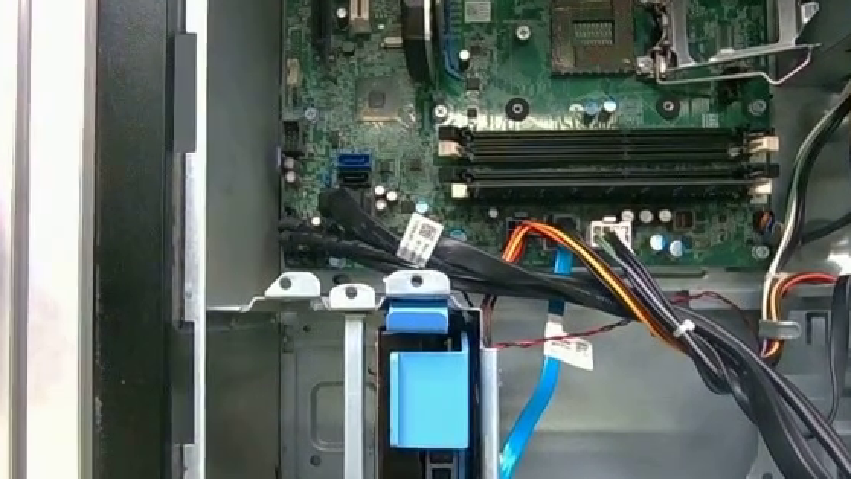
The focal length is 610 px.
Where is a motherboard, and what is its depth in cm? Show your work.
Pixel: (473, 84)
Endpoints: (282, 94), (769, 94)
Size in pixels = 769 − 282 = 487 px
True size ≈ 24.3 cm
Depth = focal length × true size / size in pixels = 610 × 24.3 / 487 = 30.4 cm
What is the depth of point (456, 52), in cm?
30.5
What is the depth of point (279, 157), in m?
0.297
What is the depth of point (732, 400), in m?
0.312
